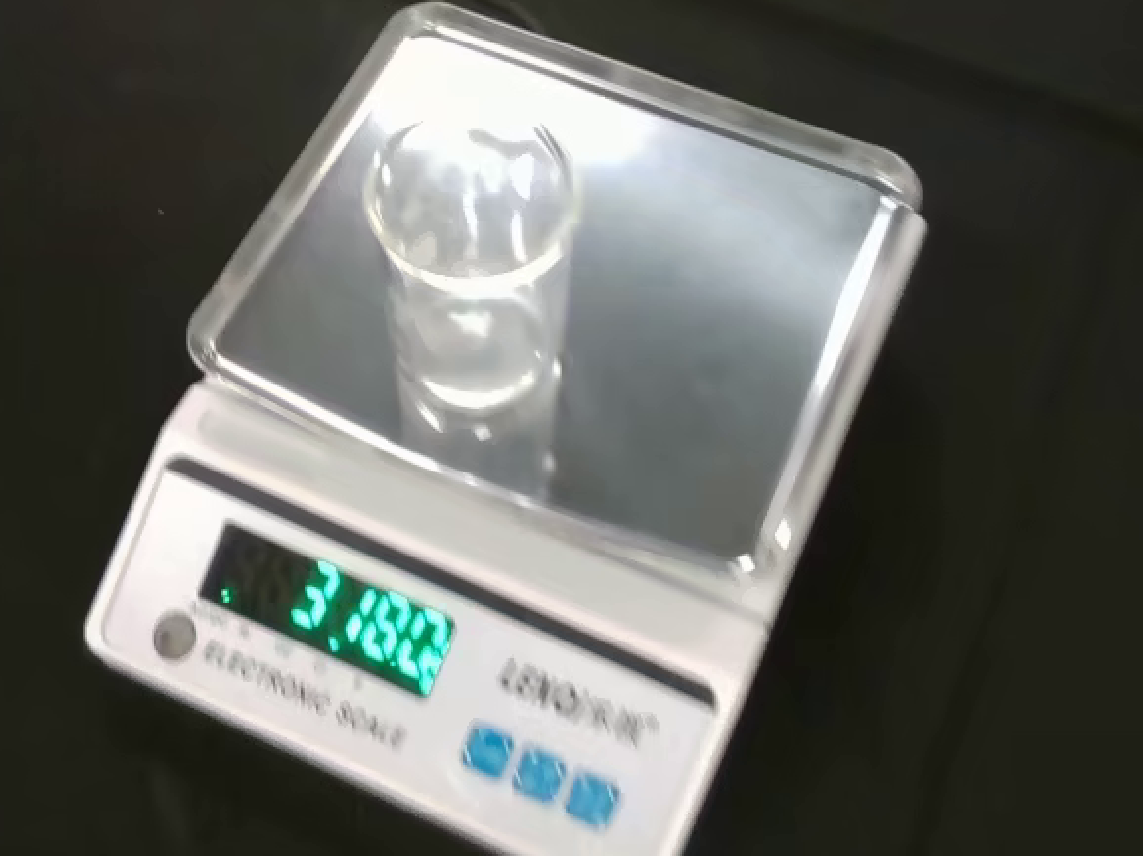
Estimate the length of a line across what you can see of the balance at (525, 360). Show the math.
Physical size ~ 24.6 cm
Opposite edges: (362, 786), (637, 72)
Apparent size = sqrt((637 - 362)**2 + (786 - 72)**2) = 765 px
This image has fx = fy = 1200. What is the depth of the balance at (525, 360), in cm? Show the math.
Depth = focal length * physical size / apparent size = 1200 * 24.6 / 765 = 38.6 cm
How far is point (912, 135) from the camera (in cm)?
48.9
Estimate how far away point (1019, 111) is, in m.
0.50
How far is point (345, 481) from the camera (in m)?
0.36
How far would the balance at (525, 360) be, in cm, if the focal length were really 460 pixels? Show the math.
Depth = focal length * physical size / apparent size = 460 * 24.6 / 765 = 14.8 cm
